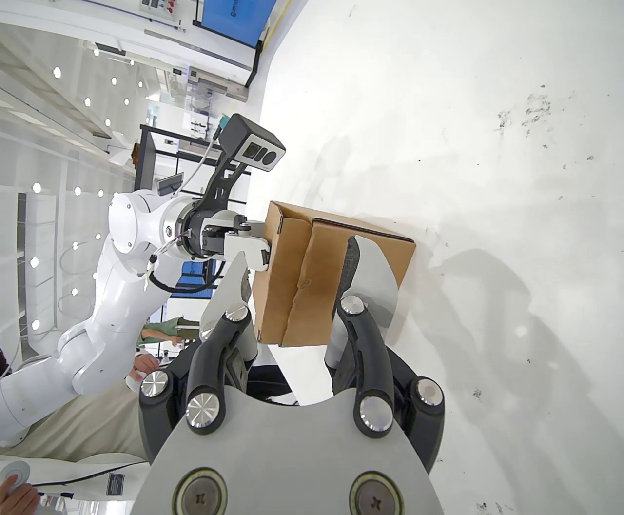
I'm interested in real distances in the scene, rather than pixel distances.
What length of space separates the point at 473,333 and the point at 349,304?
0.080 m

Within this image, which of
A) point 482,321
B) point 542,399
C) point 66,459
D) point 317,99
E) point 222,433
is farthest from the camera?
point 66,459

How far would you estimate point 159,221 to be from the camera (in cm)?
25.4

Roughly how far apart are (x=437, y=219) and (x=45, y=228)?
5391 millimetres

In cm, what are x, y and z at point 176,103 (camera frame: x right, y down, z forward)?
(-221.0, -262.9, 421.6)

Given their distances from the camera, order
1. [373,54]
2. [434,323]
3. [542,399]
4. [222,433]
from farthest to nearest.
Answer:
1. [373,54]
2. [434,323]
3. [542,399]
4. [222,433]

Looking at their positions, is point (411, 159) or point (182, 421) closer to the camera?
point (182, 421)

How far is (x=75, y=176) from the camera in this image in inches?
161.30

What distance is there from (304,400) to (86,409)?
69.9 centimetres

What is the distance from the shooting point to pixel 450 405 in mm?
120

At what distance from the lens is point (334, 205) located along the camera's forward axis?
0.252 m

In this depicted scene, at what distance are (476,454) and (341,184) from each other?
0.727 ft

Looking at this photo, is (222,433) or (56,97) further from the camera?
(56,97)

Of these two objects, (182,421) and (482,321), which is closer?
(182,421)

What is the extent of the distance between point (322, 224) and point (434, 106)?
0.372 ft

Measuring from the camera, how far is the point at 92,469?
516 mm

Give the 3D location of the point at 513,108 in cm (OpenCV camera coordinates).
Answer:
(10.9, -7.0, 10.8)

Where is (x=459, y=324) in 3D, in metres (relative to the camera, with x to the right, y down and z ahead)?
(0.087, 0.041, 0.122)

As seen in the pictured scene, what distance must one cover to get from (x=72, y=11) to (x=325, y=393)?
467.2 centimetres

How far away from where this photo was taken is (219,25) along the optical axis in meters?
3.184

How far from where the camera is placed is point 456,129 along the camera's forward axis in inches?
5.35

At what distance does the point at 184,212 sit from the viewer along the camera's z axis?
25.1 cm

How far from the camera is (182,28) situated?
3.222 metres
